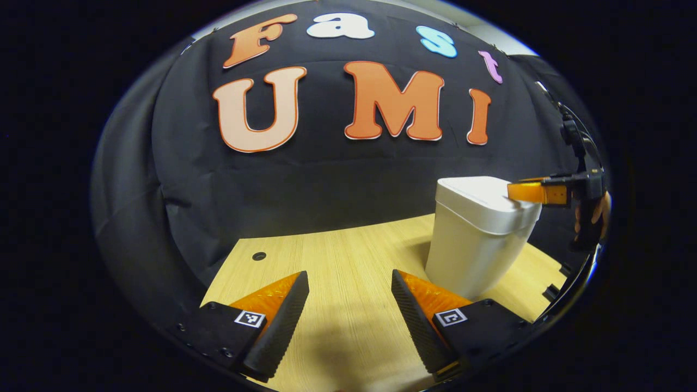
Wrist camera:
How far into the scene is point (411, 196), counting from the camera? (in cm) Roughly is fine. 60 centimeters
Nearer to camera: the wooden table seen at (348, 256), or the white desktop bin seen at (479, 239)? The white desktop bin
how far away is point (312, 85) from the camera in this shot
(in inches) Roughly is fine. 15 inches
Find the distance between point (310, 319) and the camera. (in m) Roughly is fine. 0.31 meters
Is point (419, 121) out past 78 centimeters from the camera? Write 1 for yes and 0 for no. 0
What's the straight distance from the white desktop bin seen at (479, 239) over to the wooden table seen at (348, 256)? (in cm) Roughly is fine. 39 centimeters
